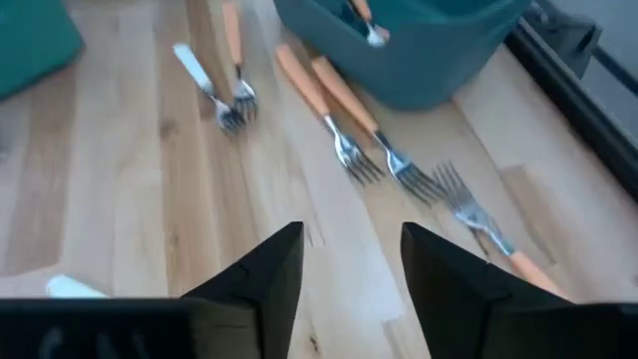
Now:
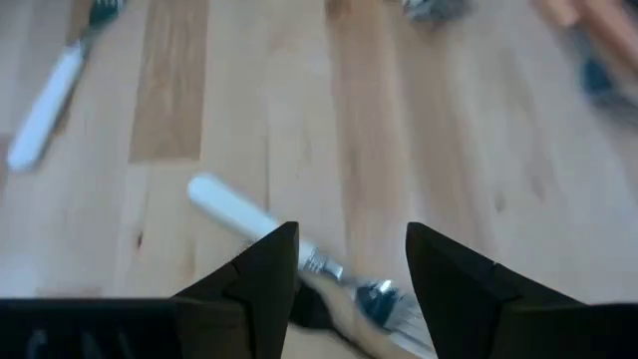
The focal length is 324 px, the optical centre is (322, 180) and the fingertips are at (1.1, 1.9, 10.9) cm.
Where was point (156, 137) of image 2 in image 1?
[24, 254]
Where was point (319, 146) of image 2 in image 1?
[151, 238]
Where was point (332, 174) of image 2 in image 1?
[159, 258]
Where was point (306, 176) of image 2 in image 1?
[141, 263]
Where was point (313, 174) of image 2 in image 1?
[146, 260]
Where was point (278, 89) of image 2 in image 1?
[123, 199]
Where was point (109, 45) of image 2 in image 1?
out of view
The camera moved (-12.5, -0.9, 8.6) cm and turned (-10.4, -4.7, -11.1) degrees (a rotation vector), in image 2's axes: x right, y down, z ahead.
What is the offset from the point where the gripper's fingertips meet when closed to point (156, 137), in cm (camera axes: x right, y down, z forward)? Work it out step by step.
Same point in image 1: (24, 254)
Lens distortion: small
Without the rotation = (24, 254) rotated by (10.4, 4.7, 11.1) degrees = (69, 140)
Parallax in x = 69 - 156 = -87 px
Pixels from centre = 69 - 322 = -253 px
Depth = (focal length * move right - pixels from centre * move ahead) / parallax = (324 * (-12.5) - (-253) * 8.6) / (-87) = (-4050 - (-2175.8)) / (-87) = -1874.2 / (-87) = 21.5 cm
Right of the camera ~ -11.2 cm
Down from the camera ~ -2.9 cm
From the fingertips = (right, down, depth) - fingertips = (-11.2, -2.9, 21.5) - (1.1, 1.9, 10.9) = (-12.3, -4.8, 10.6) cm
If I closed now, would that point be between the fingertips? no
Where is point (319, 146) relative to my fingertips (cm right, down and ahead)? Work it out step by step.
Same point in image 1: (151, 238)
Lens distortion: small
Without the rotation = (151, 238) rotated by (10.4, 4.7, 11.1) degrees = (183, 148)
Parallax in x = 183 - 319 = -136 px
Pixels from centre = 183 - 322 = -139 px
Depth = (focal length * move right - pixels from centre * move ahead) / parallax = (324 * (-12.5) - (-139) * 8.6) / (-136) = (-4050 - (-1195.4)) / (-136) = -2854.6 / (-136) = 21.0 cm
Right of the camera = (x - centre x) * depth / focal length = (319 - 322) * 21.0 / 324 = -0.2 cm
Down from the camera = (y - centre y) * depth / focal length = (146 - 180) * 21.0 / 324 = -2.2 cm
From the fingertips = (right, down, depth) - fingertips = (-0.2, -2.2, 21.0) - (1.1, 1.9, 10.9) = (-1.3, -4.1, 10.1) cm
If I closed now, would that point be between the fingertips? no
